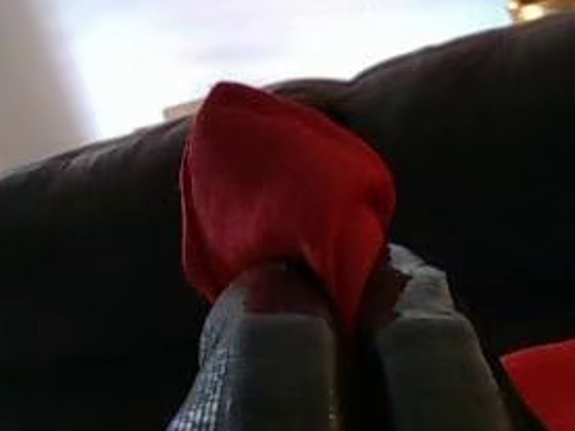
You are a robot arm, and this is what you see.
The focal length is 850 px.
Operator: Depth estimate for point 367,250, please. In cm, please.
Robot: Somewhere near 8.4 centimetres.
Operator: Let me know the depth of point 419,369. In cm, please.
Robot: That's 6.7 centimetres.
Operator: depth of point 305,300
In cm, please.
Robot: That's 7.6 centimetres.
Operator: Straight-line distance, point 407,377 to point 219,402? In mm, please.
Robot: The distance is about 15 millimetres.
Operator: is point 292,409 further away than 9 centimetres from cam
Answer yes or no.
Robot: No.
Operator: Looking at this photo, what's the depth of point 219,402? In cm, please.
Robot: Estimated at 6.3 centimetres.
